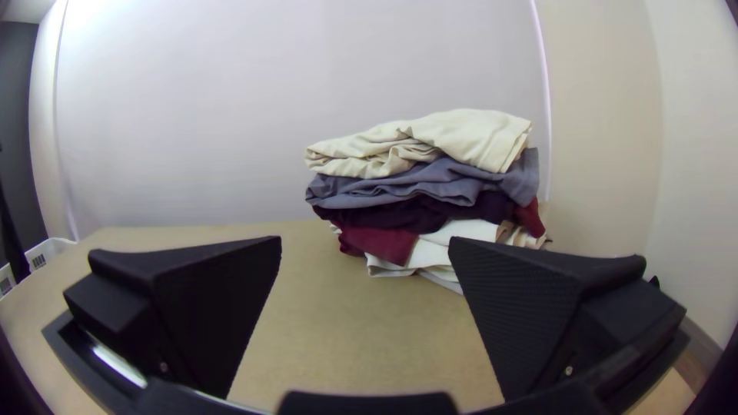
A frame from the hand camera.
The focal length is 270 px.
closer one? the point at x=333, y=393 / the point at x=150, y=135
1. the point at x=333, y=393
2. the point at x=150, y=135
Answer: 1
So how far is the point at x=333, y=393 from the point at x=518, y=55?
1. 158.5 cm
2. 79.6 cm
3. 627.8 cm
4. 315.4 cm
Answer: 2
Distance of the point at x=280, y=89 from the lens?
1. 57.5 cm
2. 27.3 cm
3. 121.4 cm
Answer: 1
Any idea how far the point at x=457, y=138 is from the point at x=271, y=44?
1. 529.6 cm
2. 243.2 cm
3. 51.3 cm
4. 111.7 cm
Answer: 3
